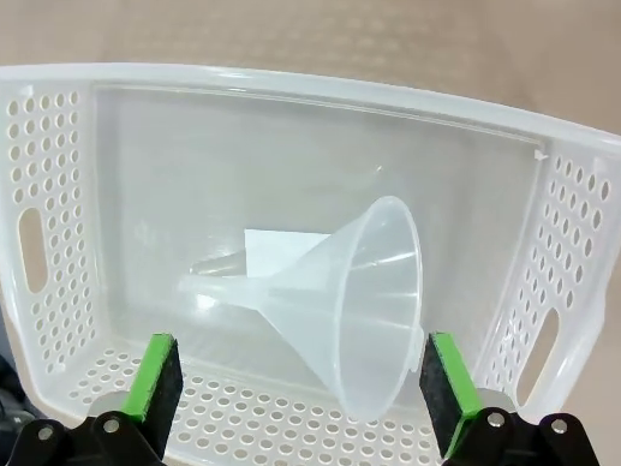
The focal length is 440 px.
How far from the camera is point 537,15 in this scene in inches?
6.99

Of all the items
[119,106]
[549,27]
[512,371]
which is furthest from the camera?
[119,106]

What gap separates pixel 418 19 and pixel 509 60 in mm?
50

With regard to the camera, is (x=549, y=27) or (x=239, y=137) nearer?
(x=549, y=27)

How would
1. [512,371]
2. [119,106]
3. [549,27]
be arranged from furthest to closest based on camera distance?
[119,106]
[512,371]
[549,27]

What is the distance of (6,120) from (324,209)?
17.7cm

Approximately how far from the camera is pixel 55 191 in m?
0.226

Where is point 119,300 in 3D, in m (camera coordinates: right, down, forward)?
(-0.135, 0.049, 0.287)

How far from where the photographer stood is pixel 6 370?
1.751m

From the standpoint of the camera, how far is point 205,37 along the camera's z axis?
8.41 inches

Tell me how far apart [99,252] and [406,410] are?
0.773ft

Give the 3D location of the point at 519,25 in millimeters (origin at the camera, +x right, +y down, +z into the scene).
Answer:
(105, -102, 182)

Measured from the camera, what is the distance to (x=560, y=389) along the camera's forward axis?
16.6 centimetres

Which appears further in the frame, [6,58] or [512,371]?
[6,58]

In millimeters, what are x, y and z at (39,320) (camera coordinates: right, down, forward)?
(-166, 54, 228)

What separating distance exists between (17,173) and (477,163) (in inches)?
9.50

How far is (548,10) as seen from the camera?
0.575ft

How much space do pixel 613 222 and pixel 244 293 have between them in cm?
20.4

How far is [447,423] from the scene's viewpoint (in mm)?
109

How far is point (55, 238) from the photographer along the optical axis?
23.4 centimetres

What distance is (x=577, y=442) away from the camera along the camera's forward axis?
8.1 centimetres

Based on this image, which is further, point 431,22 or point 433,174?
point 433,174

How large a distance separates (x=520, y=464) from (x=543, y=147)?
163 mm
